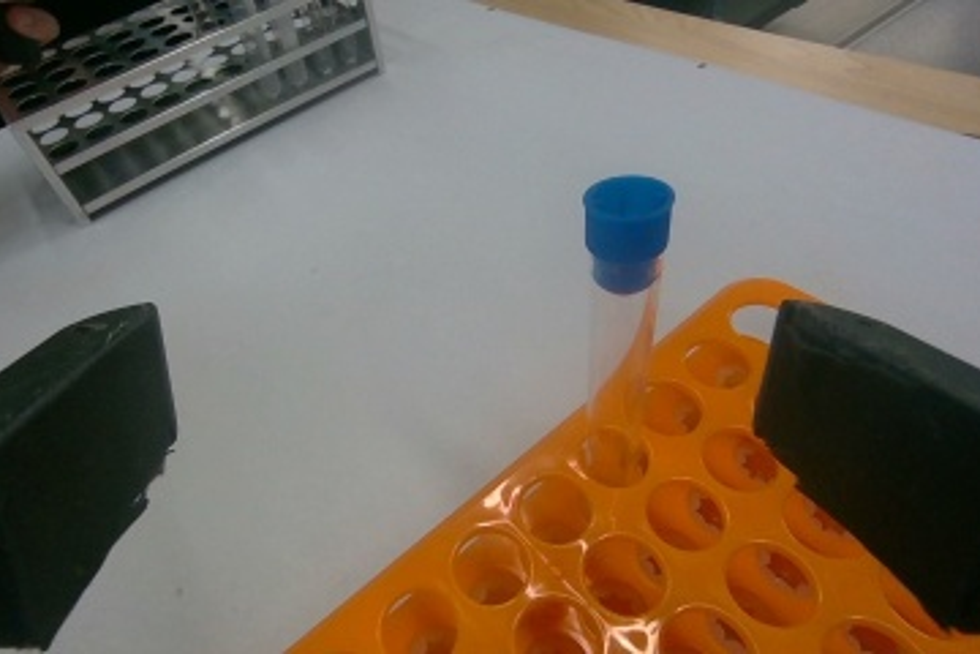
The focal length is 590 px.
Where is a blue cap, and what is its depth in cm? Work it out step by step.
Pixel: (627, 203)
Endpoints: (628, 178), (628, 292)
Apparent span = 292 - 178 = 114 px
True span ≈ 2.2 cm
Depth = focal length × true span / apparent span = 590 × 2.2 / 114 = 11.4 cm
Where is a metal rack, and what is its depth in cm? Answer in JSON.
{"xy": [164, 85], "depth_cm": 38.1}
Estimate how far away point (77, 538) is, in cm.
6.5
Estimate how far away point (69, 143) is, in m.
0.36
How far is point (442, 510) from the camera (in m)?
0.21
